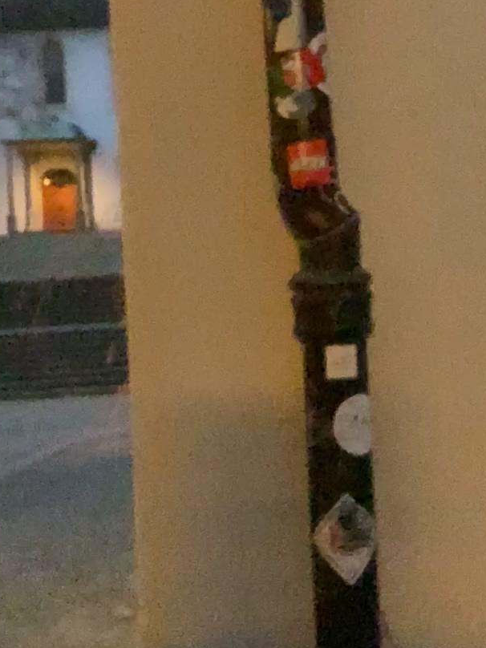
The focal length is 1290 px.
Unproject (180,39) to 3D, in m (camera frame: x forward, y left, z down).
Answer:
(2.04, 0.10, -0.45)

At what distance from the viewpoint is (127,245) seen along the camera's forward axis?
211cm

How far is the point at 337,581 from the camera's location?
2.04 meters

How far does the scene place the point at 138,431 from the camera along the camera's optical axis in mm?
2107

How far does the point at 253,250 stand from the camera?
2.03 m

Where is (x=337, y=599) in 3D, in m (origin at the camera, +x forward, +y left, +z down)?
(2.04, -0.15, 0.43)

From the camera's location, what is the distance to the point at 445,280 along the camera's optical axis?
205 centimetres

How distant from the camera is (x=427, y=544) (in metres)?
2.08

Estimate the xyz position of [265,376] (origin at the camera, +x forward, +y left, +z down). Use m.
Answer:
(2.06, -0.04, 0.08)

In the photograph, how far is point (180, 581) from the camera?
6.84ft

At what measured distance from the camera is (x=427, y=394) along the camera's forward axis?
206cm

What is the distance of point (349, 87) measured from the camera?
2.03m
